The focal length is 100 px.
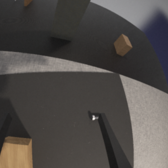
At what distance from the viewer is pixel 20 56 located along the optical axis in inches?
7.63

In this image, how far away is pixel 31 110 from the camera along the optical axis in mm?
161

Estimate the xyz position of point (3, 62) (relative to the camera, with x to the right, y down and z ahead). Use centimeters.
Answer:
(-18.2, -5.5, 17.0)

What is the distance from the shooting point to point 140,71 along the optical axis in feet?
7.362

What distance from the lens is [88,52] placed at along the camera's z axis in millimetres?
1651

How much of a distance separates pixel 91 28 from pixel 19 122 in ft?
7.816

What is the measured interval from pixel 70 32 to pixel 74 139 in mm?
1570

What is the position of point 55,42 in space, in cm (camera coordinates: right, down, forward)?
(-43.3, -67.1, 145.1)

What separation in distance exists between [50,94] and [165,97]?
2.051 ft

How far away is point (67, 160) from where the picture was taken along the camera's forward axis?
0.152 meters

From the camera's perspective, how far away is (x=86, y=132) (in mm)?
191

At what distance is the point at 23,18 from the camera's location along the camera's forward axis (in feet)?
4.667

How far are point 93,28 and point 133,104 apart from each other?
2246mm

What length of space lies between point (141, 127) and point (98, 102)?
19.9cm

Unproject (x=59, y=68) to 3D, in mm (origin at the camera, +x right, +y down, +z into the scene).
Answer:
(-57, -36, 224)

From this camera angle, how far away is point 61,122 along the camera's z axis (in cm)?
17.8

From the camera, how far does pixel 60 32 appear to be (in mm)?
1415
